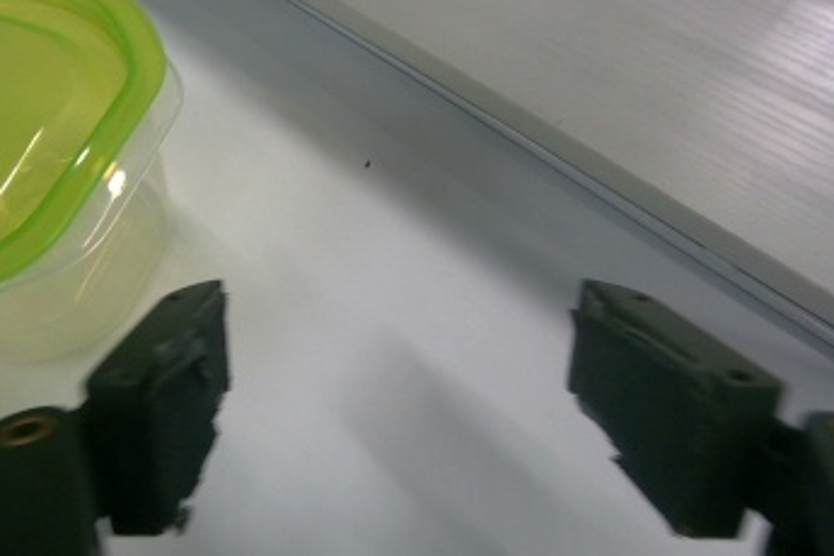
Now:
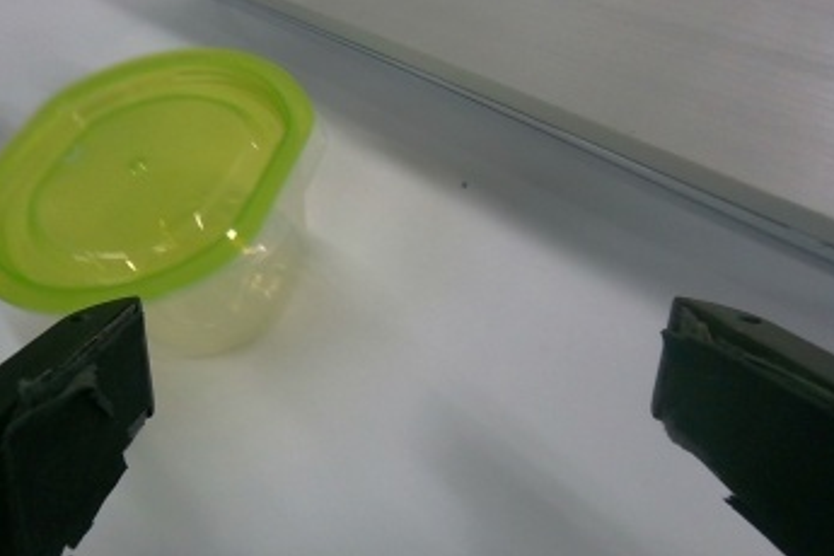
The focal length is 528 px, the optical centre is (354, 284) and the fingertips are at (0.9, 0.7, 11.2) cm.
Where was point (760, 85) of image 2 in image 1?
[693, 84]
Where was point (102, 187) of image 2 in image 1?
out of view
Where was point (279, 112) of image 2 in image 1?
[116, 44]
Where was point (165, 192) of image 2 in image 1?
out of view
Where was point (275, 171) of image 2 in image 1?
[116, 123]
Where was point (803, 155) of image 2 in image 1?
[727, 169]
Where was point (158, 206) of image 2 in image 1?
out of view
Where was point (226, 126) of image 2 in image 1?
[42, 60]
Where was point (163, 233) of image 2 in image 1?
out of view
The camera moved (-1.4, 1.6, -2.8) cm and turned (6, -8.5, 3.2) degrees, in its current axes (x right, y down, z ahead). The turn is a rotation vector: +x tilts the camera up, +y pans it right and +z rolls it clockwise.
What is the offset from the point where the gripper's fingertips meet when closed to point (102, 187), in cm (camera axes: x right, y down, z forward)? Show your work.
Same point in image 1: out of view, so can't triangulate
Depth by eye ≈ 15.4 cm
Right of the camera = (x - centre x) × depth / focal length = (102 - 354) × 15.4 / 528 = -7.4 cm
Down from the camera = (y - centre y) × depth / focal length = (187 - 284) × 15.4 / 528 = -2.8 cm
From the fingertips = (right, down, depth) - fingertips = (-7.4, -2.8, 15.4) - (0.9, 0.7, 11.2) = (-8.3, -3.5, 4.2) cm
Between the fingers? no
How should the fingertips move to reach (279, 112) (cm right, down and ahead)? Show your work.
Same point in image 1: (116, 44)
Lens distortion: small
Corrected for the turn = (116, 44) rotated by (-6, 8.5, -3.2) degrees = (202, 129)
Shift in x = 202 - 279 = -77 px
Pixels from centre = 202 - 354 = -152 px
Depth = (focal length × move right - pixels from centre × move ahead) / shift = (528 × (-1.4) - (-152) × (-2.8)) / (-77) = (-739.2 - 425.6) / (-77) = -1164.8 / (-77) = 15.1 cm
Right of the camera = (x - centre x) × depth / focal length = (279 - 354) × 15.1 / 528 = -2.1 cm
Down from the camera = (y - centre y) × depth / focal length = (112 - 284) × 15.1 / 528 = -4.9 cm
From the fingertips = (right, down, depth) - fingertips = (-2.1, -4.9, 15.1) - (0.9, 0.7, 11.2) = (-3.0, -5.6, 3.9) cm
Between the fingers? no
